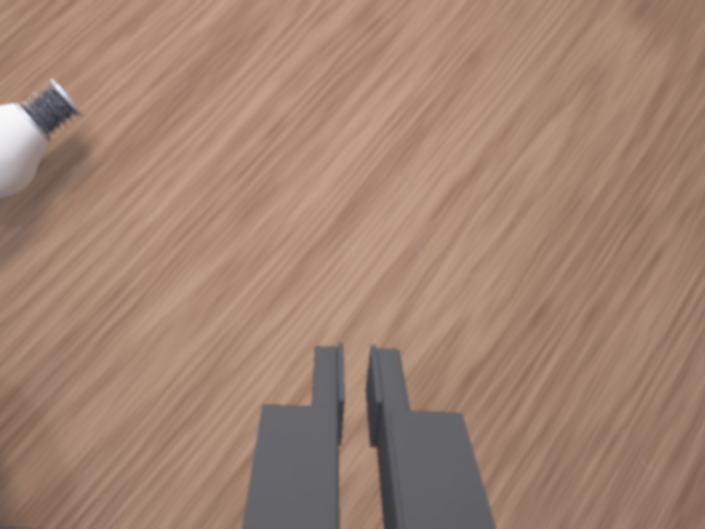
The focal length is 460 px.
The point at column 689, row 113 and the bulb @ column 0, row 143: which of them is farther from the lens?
the point at column 689, row 113
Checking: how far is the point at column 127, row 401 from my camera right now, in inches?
9.3 inches
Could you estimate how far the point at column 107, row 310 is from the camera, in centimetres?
25.0 centimetres
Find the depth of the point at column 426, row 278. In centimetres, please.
26.8 centimetres
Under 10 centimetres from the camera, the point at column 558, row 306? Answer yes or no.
no
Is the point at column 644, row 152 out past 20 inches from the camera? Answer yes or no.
no
